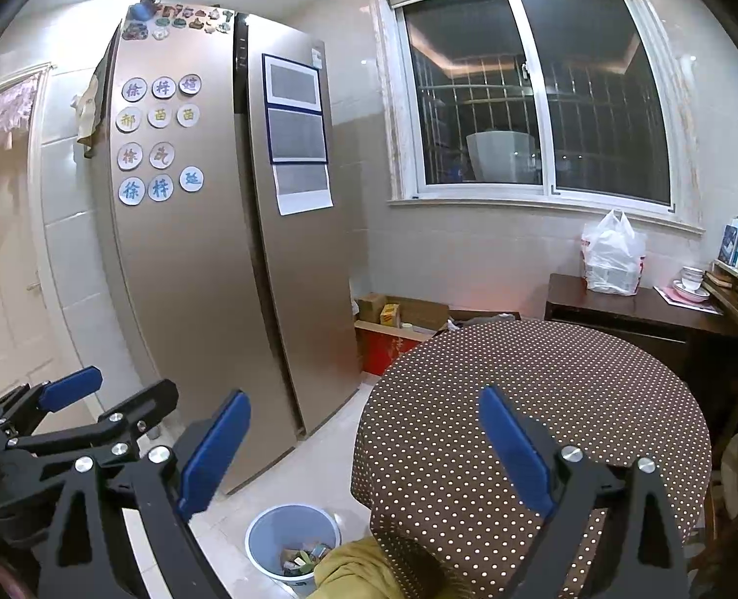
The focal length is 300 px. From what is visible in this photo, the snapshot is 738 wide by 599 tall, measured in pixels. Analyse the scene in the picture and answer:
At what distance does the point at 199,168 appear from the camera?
2.325ft

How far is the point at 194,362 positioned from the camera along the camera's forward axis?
2.558 ft

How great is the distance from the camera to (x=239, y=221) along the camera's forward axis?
2.830ft

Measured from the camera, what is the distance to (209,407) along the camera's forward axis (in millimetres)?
828

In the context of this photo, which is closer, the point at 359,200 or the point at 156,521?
the point at 156,521

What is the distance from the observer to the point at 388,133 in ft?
4.579

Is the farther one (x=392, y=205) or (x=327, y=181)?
(x=392, y=205)

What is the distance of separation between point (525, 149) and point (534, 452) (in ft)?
5.149

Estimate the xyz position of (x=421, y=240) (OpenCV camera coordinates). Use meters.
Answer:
(0.270, -0.304, 1.525)

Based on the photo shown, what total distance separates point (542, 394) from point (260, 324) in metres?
0.871

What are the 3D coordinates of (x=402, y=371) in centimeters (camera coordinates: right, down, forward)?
(5.5, 11.7, 48.4)

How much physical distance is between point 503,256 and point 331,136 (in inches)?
36.73

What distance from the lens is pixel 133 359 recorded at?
1069mm

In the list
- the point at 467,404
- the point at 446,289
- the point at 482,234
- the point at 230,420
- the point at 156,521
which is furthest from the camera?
the point at 446,289

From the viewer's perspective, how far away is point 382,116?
4.577 ft

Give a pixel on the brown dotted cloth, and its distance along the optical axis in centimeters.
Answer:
(533, 402), 36.6 centimeters

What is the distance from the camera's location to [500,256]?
1.316 m

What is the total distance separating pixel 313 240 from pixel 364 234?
61.4cm
